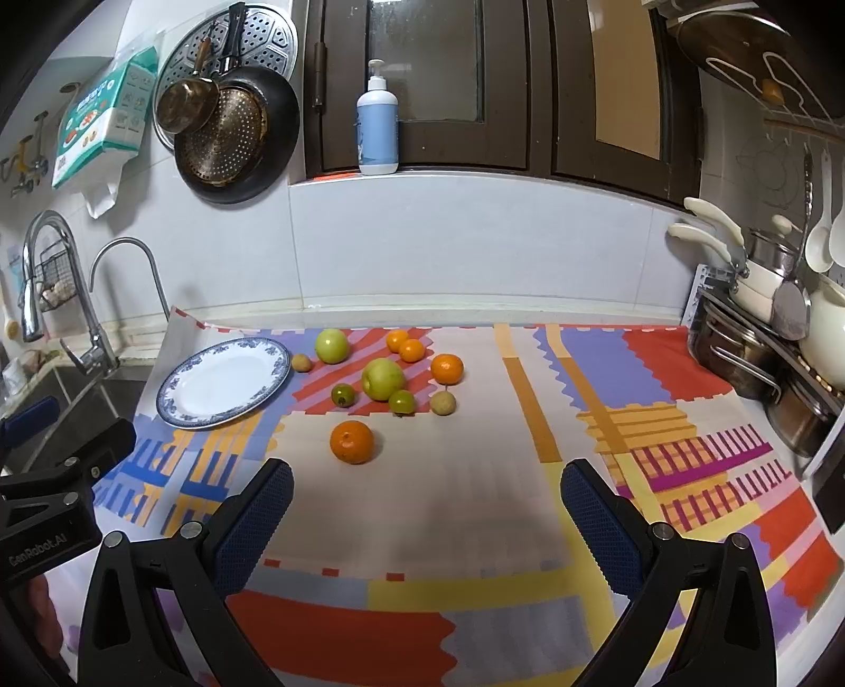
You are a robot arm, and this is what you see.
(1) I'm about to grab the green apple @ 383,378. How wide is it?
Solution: 49 millimeters or so.
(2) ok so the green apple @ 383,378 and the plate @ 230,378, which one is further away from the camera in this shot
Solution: the plate
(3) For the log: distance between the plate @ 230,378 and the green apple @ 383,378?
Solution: Straight line: 244 millimeters.
